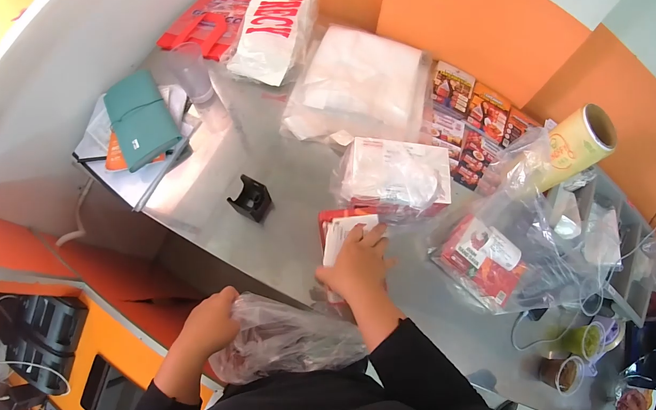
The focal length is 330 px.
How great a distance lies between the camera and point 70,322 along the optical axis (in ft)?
1.714

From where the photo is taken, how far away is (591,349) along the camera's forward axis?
20.16 inches

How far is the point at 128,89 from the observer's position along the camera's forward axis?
2.219 feet

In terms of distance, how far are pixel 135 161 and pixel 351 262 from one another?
51.1 cm

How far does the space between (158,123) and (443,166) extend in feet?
1.988

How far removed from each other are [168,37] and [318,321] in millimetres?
831

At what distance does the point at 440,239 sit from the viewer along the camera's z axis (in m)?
0.639

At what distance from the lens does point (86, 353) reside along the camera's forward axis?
1.743 ft

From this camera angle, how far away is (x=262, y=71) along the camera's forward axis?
643mm

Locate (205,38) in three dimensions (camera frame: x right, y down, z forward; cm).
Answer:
(-32.7, -46.5, 76.7)

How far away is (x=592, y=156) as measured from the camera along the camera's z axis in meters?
0.429

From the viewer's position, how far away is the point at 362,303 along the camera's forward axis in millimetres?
466

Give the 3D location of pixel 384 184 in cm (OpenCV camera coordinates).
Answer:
(9.6, -3.5, 54.6)

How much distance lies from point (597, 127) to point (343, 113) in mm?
526

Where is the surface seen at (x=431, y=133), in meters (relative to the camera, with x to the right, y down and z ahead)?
(0.234, -0.164, 0.707)

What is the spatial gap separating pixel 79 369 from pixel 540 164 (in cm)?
96.8

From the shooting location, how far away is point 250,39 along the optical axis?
636 mm
